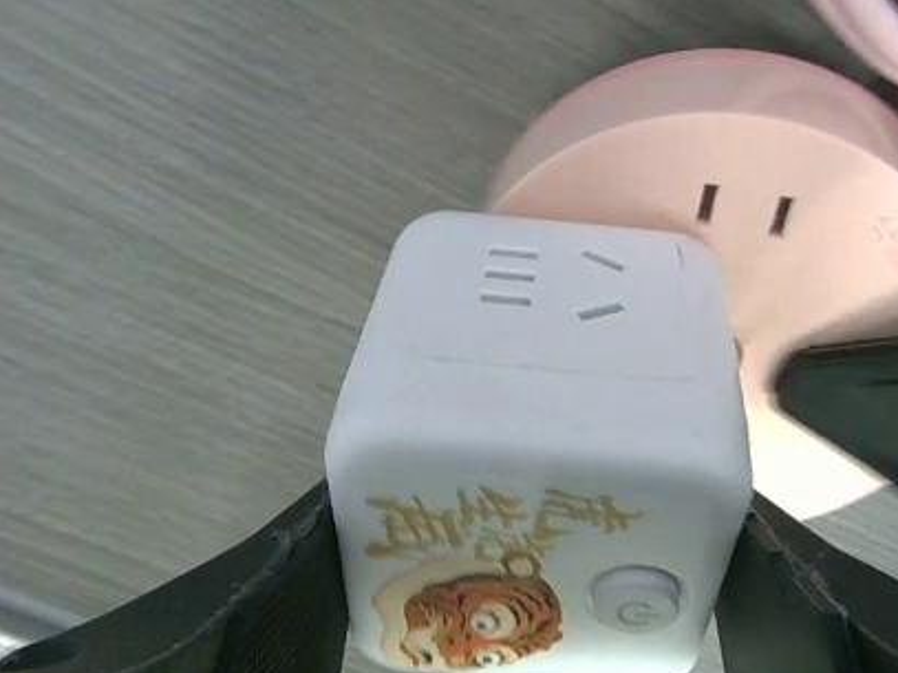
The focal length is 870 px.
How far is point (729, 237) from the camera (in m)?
0.15
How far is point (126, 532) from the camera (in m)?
0.25
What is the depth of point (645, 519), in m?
0.12
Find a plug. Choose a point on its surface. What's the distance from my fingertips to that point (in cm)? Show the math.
Where the fingertips would meet: at (545, 495), depth ≈ 14.9 cm
Plug: at (541, 484), depth ≈ 11.2 cm
Forward = object depth - fingertip depth = 11.2 - 14.9 = -3.7 cm
Right of the fingertips ≈ 0.0 cm
Down from the fingertips ≈ -0.6 cm
Total distance = √(forward² + right² + down²) = √((-3.7)² + 0.0² + (-0.6)²) = 3.7 cm
